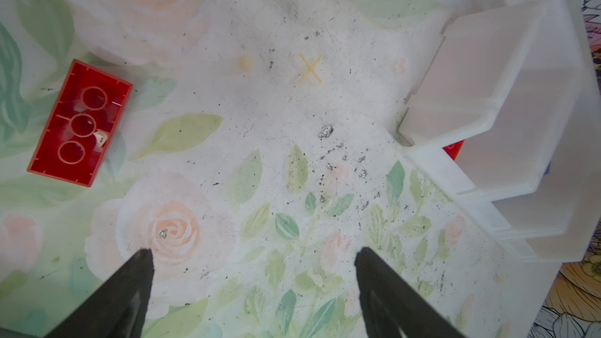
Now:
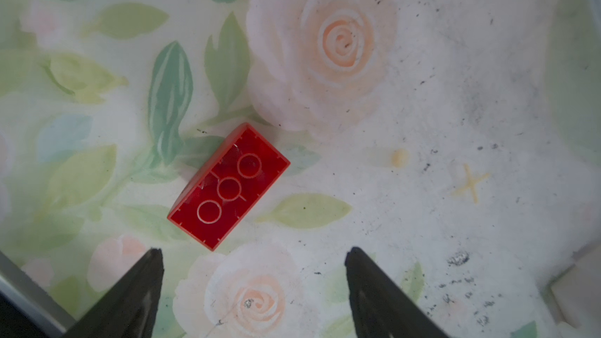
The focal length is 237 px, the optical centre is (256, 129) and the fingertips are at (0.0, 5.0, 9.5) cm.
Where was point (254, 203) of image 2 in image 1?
[113, 131]
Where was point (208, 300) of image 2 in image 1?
[122, 246]
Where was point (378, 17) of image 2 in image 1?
out of view
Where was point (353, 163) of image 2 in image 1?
[207, 79]
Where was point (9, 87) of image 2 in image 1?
out of view
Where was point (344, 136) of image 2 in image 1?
[190, 57]
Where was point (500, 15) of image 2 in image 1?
out of view
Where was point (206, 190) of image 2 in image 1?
[59, 133]
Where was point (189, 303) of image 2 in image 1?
[104, 256]
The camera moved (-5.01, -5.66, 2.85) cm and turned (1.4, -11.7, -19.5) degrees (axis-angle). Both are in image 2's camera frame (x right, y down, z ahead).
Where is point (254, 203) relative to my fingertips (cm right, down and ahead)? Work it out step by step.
In image 1: (113, 131)
Lens distortion: small
With the camera's turn undone = (113, 131) rotated by (-1.4, 11.7, 19.5) degrees = (178, 101)
Disparity in y = 101 - 203 = -102 px
Pixels from centre = 101 - 129 = -28 px
Depth = (focal length × move down - pixels from centre × move ahead) / disparity = (237 × (-5.66) - (-28) × 2.85) / (-102) = (-1341.42 - (-79.8)) / (-102) = -1261.62 / (-102) = 12.4 cm
Right of the camera ≈ -0.1 cm
Down from the camera ≈ 3.6 cm
Offset = (right, down, depth) - fingertips = (-0.1, 3.6, 12.4) - (0.0, 5.0, 9.5) = (-0.1, -1.4, 2.9) cm
Is that point where the fingertips would close? no
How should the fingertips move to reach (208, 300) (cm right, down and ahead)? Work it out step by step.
In image 1: (122, 246)
Lens distortion: small
With the camera's turn undone = (122, 246) rotated by (-1.4, 11.7, 19.5) degrees = (150, 202)
Disparity in y = 202 - 300 = -98 px
Pixels from centre = 202 - 129 = 73 px
Depth = (focal length × move down - pixels from centre × move ahead) / disparity = (237 × (-5.66) - 73 × 2.85) / (-98) = (-1341.42 - 208.05) / (-98) = -1549.47 / (-98) = 15.8 cm
Right of the camera ≈ -3.2 cm
Down from the camera ≈ 10.7 cm
Offset = (right, down, depth) - fingertips = (-3.2, 10.7, 15.8) - (0.0, 5.0, 9.5) = (-3.2, 5.7, 6.3) cm
Is that point where the fingertips would close? no
